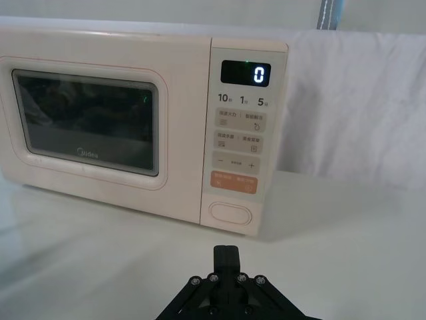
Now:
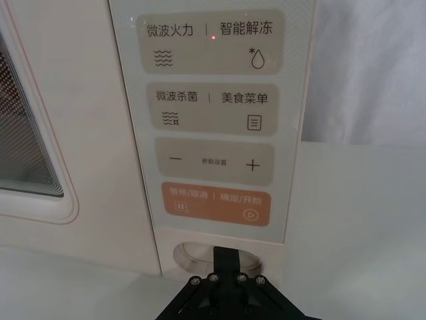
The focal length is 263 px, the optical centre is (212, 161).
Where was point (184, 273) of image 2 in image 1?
[212, 220]
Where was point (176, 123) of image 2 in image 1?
[223, 145]
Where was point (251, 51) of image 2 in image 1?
[255, 124]
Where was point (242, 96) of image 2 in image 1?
[250, 138]
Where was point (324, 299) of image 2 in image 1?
[280, 243]
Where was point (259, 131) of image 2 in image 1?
[255, 152]
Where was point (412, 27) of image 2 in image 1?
[355, 106]
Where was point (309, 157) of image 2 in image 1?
[285, 180]
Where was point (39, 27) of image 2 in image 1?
[177, 104]
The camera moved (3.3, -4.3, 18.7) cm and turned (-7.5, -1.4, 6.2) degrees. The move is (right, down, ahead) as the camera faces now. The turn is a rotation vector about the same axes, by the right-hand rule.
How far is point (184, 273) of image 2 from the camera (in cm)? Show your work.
Same point in image 1: (212, 220)
Lens distortion: small
Corrected for the turn = (212, 220) rotated by (7.5, 1.4, -6.2) degrees = (223, 184)
Shift in y = 184 − 273 = -89 px
Pixels from centre = 184 − 161 = 23 px
Depth = (focal length × move down − pixels from centre × move ahead) ÷ shift = (263 × (-4.3) − 23 × 18.7) ÷ (-89) = (-1130.9 − 430.1) ÷ (-89) = -1561 ÷ (-89) = 17.5 cm
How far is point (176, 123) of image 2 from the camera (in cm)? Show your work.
Same point in image 1: (223, 145)
Lens distortion: small
Corrected for the turn = (223, 145) rotated by (7.5, 1.4, -6.2) degrees = (226, 109)
Shift in x = 226 − 176 = 50 px
Pixels from centre = 226 − 212 = 14 px
Depth = (focal length × move right − pixels from centre × move ahead) ÷ shift = (263 × 3.3 − 14 × 18.7) ÷ 50 = (867.9 − 261.8) ÷ 50 = 606.1 ÷ 50 = 12.1 cm
